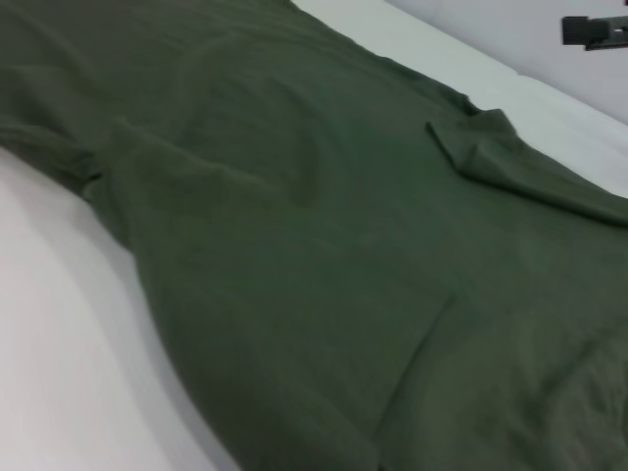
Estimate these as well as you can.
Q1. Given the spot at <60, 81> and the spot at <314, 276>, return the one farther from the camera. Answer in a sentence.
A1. Of the spot at <60, 81> and the spot at <314, 276>, the camera is farther from the spot at <60, 81>.

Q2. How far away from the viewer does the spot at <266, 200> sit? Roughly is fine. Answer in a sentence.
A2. From the viewpoint of this photo, the spot at <266, 200> is 0.35m away.

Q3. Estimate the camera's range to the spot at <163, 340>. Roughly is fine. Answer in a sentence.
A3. The camera is separated from the spot at <163, 340> by 0.25m.

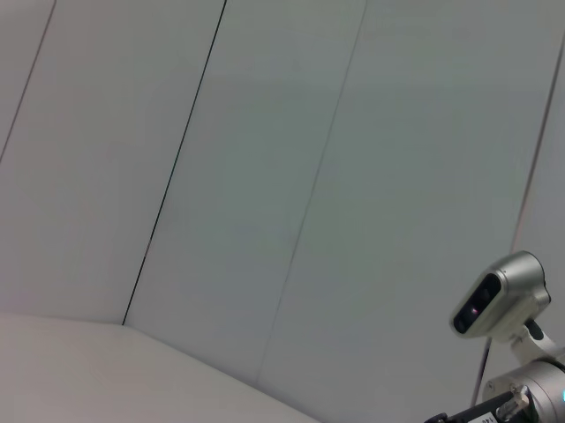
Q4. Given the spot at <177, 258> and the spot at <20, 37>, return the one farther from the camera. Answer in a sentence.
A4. Of the spot at <177, 258> and the spot at <20, 37>, the camera is farther from the spot at <177, 258>.

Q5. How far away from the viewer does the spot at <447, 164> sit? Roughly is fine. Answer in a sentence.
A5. From the viewpoint of this photo, the spot at <447, 164> is 0.93m away.

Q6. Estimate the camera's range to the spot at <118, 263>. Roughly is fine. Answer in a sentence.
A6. The camera is separated from the spot at <118, 263> by 1.20m.

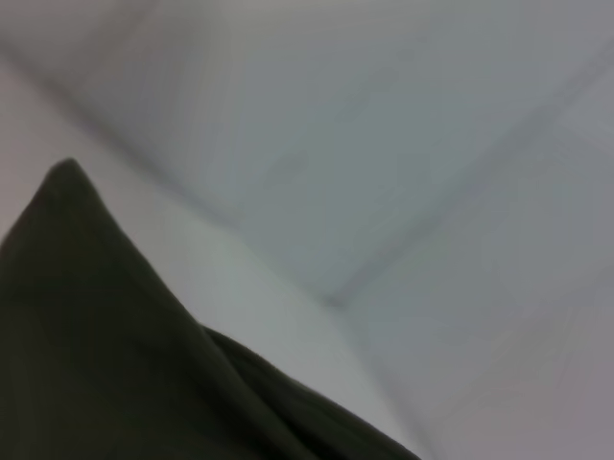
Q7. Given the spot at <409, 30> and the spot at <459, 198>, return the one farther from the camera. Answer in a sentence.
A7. Of the spot at <409, 30> and the spot at <459, 198>, the camera is farther from the spot at <459, 198>.

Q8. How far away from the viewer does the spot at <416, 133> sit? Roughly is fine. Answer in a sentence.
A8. From the viewpoint of this photo, the spot at <416, 133> is 0.92m away.

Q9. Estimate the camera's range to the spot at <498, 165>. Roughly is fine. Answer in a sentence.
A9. The camera is separated from the spot at <498, 165> by 0.98m.

